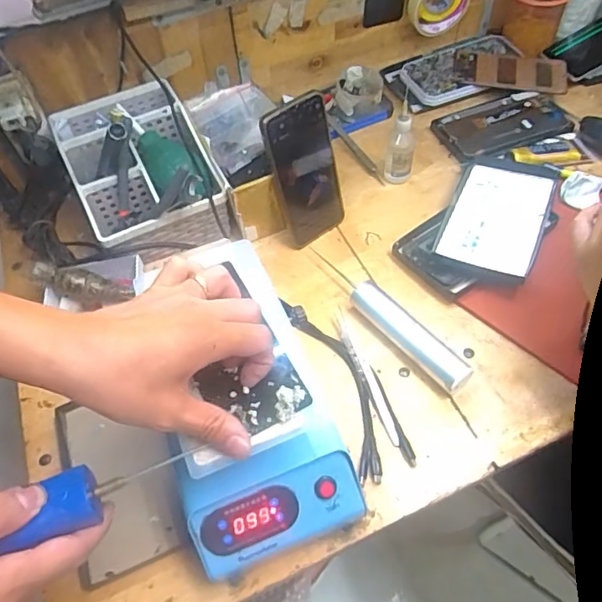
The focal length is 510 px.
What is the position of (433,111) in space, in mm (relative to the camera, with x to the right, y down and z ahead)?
(189, -271, 733)

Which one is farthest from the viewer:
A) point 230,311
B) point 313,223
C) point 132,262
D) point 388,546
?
point 388,546

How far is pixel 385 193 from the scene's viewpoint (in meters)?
0.660

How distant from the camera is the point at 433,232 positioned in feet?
1.964

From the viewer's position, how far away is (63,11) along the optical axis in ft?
1.889

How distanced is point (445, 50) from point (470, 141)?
0.184m

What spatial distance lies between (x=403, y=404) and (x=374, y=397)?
0.029 meters

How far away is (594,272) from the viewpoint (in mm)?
414

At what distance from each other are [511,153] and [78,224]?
0.557 metres

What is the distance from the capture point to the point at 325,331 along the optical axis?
54.6cm

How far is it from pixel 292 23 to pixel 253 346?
509 millimetres

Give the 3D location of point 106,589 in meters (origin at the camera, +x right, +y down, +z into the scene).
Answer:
(-0.160, 0.237, 0.419)

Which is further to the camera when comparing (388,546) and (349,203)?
(388,546)

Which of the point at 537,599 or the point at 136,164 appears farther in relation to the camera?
the point at 537,599

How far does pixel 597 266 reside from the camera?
407 mm

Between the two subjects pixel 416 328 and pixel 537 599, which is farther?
pixel 537 599

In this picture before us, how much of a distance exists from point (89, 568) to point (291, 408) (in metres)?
0.232

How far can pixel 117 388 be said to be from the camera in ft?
0.988

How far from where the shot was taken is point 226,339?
1.092 feet

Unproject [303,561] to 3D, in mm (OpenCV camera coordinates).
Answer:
(2, 215, 423)

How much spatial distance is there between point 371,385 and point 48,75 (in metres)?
0.507

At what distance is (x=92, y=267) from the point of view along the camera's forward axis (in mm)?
557

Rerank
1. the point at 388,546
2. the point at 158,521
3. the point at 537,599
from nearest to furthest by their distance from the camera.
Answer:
the point at 158,521, the point at 537,599, the point at 388,546
